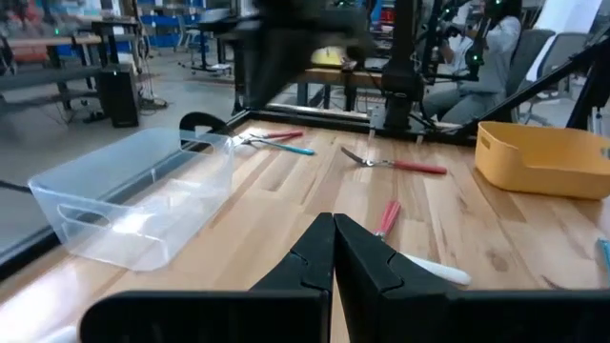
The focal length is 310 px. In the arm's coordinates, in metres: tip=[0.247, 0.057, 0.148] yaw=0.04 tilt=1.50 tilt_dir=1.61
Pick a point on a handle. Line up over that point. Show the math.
Handle: pixel (450, 272)
Where the gripper would land: below the picture
Gap right in the picture ~ 0.145 m
Gap up in the picture ~ 0.157 m
Picture right, in the arm's axes = (cos(yaw), sin(yaw)) = (cos(0.04), sin(0.04)) = (0.999, 0.040)
Picture up, in the arm's axes = (-sin(yaw), cos(yaw)) = (-0.040, 0.999)
Move = gap right * picture right + gap up * picture up = 0.145 * (0.999, 0.040) + 0.157 * (-0.040, 0.999) = (0.139, 0.163) m
Goal = tip + move = (0.247, 0.057) + (0.139, 0.163) = (0.386, 0.220) m
Distance to move = sqrt(0.139**2 + 0.163**2) = 0.214 m
Lined up already (within 0.02 m)? 0.214 >= 0.02, so no
